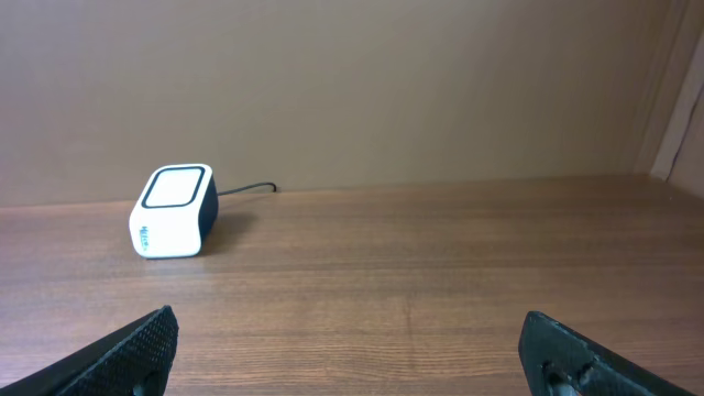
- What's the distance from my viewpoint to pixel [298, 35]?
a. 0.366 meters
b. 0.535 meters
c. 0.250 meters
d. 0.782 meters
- b
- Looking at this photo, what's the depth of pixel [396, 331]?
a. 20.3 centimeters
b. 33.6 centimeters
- b
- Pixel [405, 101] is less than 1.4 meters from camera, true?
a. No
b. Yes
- b
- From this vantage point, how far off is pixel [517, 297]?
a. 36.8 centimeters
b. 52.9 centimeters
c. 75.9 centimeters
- a
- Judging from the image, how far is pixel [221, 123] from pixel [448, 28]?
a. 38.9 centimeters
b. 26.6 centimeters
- a
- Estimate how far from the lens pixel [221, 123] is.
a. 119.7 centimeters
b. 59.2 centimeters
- b
